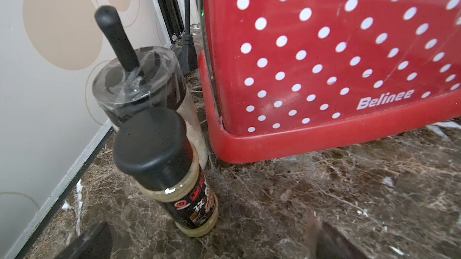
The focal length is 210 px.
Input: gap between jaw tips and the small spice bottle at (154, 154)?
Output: approx 42 mm
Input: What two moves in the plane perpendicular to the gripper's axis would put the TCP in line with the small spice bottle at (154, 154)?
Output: left: 27 mm, up: 26 mm
